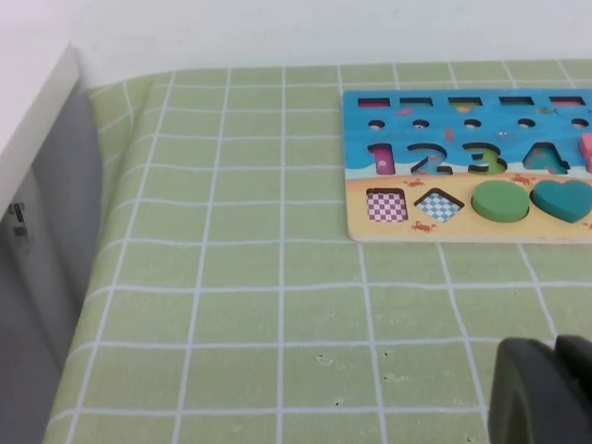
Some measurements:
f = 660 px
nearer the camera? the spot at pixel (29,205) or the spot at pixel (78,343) The spot at pixel (78,343)
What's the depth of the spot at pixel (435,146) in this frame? 47.2 centimetres
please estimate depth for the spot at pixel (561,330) 34.6 centimetres
